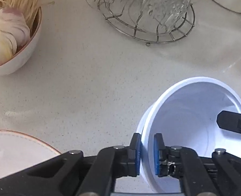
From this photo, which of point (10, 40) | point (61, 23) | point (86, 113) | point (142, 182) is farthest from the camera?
point (61, 23)

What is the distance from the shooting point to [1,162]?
190mm

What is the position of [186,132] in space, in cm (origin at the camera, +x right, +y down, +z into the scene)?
(6.5, 3.5, 19.1)

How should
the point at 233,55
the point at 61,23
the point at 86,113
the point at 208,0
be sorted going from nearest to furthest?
the point at 86,113
the point at 61,23
the point at 233,55
the point at 208,0

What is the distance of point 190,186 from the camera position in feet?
0.212

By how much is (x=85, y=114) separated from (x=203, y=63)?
0.196 meters

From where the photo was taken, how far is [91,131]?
0.233 metres

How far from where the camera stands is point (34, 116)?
0.228 metres

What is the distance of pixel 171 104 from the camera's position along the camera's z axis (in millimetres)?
178

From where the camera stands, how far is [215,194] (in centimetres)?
5.8

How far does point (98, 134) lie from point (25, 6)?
168 mm

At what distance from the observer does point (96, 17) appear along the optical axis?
293mm

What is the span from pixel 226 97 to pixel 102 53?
0.171m

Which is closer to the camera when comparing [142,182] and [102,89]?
[142,182]

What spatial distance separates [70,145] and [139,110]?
9.6 centimetres

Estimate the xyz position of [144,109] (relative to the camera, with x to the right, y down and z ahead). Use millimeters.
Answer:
(30, 15, 253)

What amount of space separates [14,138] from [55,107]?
2.97 inches

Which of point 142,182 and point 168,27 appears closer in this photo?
point 142,182

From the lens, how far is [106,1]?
0.981 feet

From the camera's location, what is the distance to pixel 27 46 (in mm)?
186

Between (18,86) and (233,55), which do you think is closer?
(18,86)

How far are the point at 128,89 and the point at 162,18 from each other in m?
0.101

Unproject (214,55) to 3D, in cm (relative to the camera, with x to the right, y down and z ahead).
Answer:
(15.6, -7.1, 30.4)
